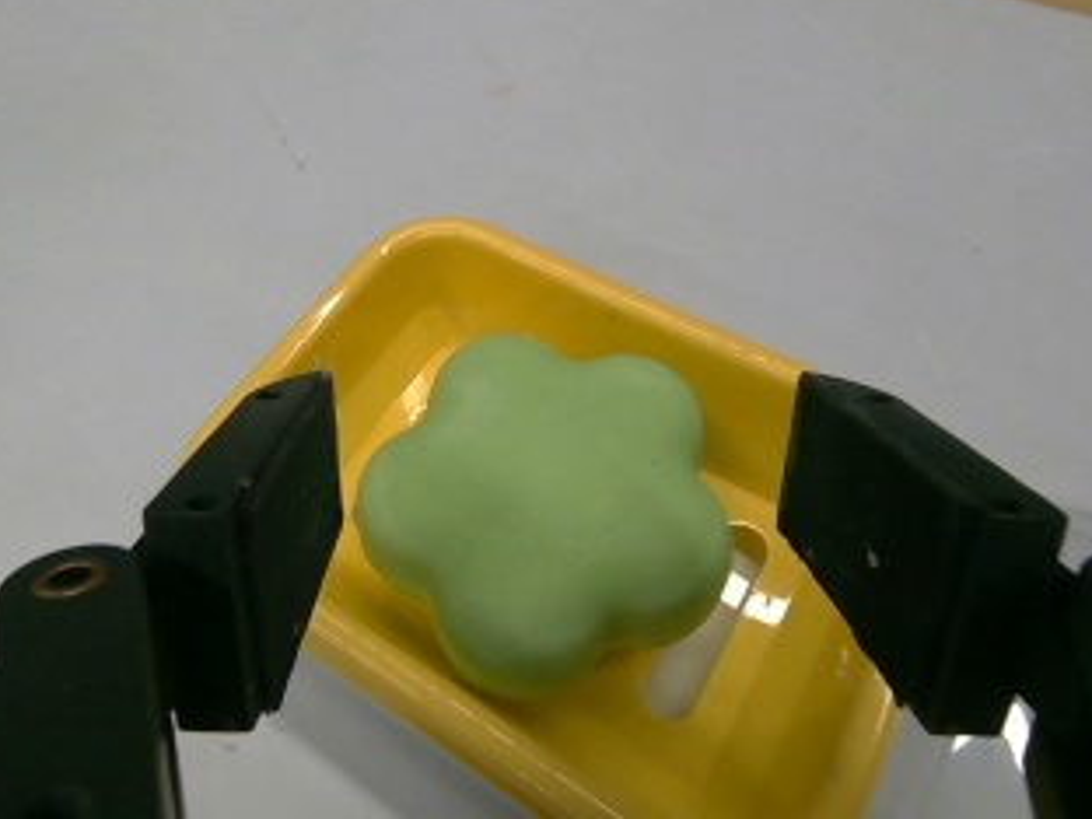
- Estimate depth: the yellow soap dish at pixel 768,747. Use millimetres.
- 133 millimetres.
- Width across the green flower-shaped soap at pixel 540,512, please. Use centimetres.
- 6 centimetres, roughly.
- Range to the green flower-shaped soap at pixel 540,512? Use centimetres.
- 12 centimetres or so.
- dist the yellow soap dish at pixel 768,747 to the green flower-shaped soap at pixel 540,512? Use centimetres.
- Looks like 6 centimetres.
